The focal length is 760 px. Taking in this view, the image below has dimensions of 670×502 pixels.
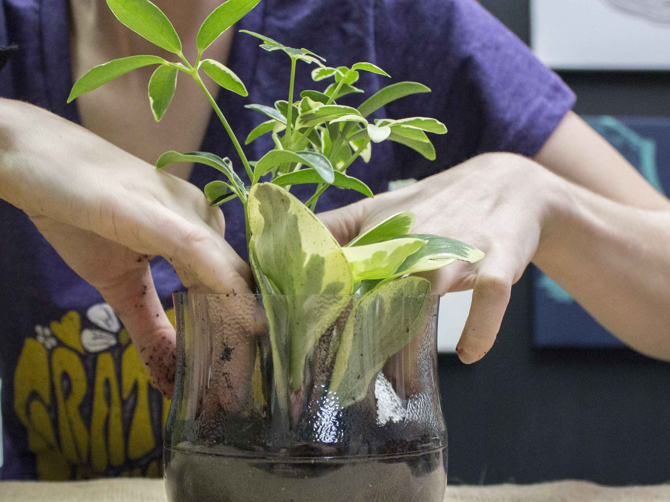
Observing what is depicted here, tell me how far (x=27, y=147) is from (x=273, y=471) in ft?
0.77

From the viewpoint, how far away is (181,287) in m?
0.78

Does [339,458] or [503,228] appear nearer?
[339,458]

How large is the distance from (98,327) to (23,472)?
0.23m

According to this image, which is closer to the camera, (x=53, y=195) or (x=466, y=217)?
(x=53, y=195)

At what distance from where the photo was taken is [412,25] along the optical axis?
0.88 meters

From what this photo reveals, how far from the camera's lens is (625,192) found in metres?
0.84

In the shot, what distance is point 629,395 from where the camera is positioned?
1615 millimetres

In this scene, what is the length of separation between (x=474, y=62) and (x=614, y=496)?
1.50ft

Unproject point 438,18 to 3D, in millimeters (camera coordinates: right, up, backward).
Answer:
(113, 257, -863)

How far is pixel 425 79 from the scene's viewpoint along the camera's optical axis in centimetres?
88

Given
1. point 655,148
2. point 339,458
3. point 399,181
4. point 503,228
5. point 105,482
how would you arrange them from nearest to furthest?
1. point 339,458
2. point 503,228
3. point 105,482
4. point 399,181
5. point 655,148

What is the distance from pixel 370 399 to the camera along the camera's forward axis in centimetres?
39

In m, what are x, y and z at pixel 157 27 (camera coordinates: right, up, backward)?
(-0.10, 0.12, -0.41)

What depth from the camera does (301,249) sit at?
0.38 m

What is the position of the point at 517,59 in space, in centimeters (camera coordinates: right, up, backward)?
(20, 21, -85)

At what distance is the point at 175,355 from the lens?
21.0 inches

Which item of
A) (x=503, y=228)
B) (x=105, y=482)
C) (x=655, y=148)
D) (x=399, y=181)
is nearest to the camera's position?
(x=503, y=228)

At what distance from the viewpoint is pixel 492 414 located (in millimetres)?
1595

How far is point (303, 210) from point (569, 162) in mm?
532

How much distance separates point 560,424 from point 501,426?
0.41ft

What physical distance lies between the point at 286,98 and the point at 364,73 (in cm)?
9

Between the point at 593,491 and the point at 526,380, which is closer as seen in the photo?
the point at 593,491
